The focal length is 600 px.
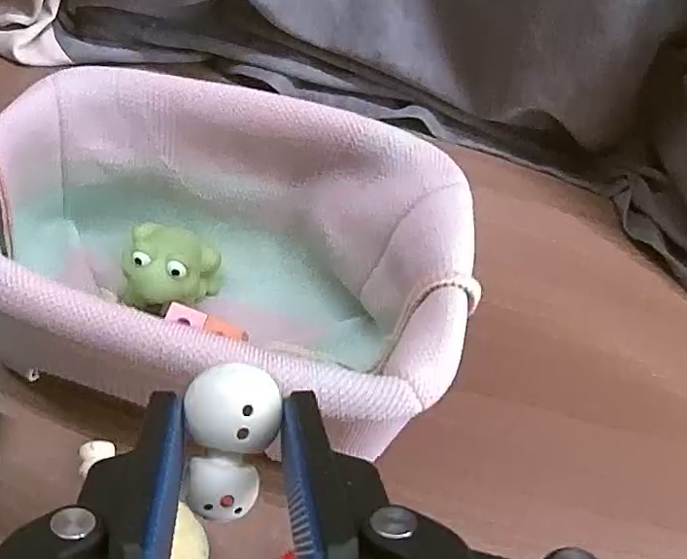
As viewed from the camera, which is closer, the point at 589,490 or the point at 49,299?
the point at 49,299

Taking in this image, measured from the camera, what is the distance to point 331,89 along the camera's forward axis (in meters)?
0.51

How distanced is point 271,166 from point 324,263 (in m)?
0.06

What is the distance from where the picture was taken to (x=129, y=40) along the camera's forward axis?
0.49m

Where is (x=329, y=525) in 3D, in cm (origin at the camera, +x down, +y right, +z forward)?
(3.4, -0.1, 7.9)

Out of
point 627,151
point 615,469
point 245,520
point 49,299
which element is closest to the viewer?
point 49,299

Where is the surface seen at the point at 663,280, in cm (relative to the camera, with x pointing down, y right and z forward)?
(0.4, 26.5, 44.2)

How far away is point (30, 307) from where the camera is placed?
0.20 meters

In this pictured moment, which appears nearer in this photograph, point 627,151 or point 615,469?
point 615,469

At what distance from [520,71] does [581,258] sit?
14.9 cm

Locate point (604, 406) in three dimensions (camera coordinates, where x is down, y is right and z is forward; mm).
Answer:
(80, 168, 350)

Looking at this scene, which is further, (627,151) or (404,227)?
(627,151)

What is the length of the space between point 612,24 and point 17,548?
0.43 metres

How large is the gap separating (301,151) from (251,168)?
3.0 cm

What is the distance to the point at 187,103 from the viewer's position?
0.937 ft

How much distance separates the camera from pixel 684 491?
318 mm

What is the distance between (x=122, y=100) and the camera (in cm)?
28.4

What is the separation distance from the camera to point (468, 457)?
311 mm

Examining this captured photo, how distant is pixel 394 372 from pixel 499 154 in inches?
13.37

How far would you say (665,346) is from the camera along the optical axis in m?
0.39

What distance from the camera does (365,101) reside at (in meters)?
0.51

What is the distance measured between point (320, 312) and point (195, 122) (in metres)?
0.12

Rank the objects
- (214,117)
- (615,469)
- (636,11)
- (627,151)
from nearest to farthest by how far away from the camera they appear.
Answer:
(214,117) → (615,469) → (636,11) → (627,151)
